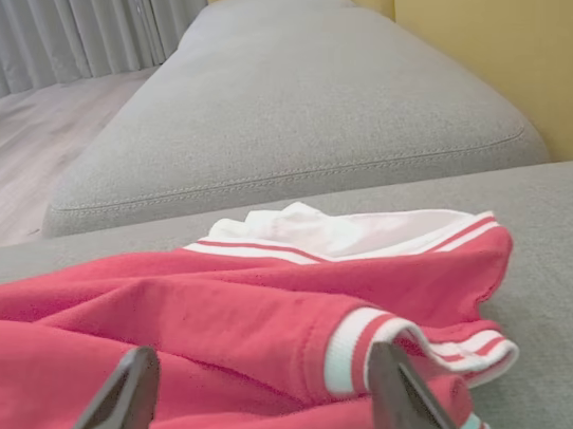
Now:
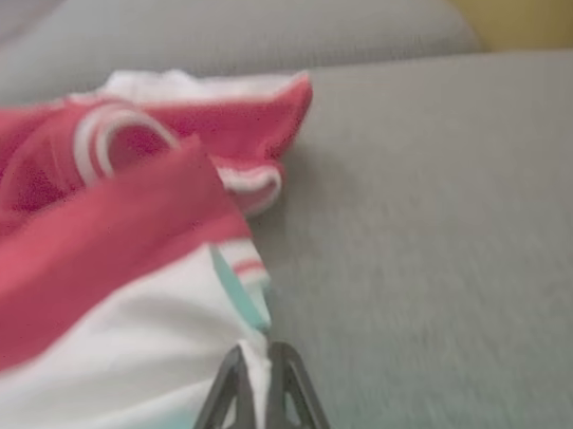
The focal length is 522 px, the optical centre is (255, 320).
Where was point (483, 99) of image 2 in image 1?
out of view
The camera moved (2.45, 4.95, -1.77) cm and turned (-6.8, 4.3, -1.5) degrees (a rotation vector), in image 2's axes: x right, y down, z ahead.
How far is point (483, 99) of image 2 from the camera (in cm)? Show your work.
Match in image 1: out of view, so can't triangulate
Estimated depth ≈ 28.1 cm
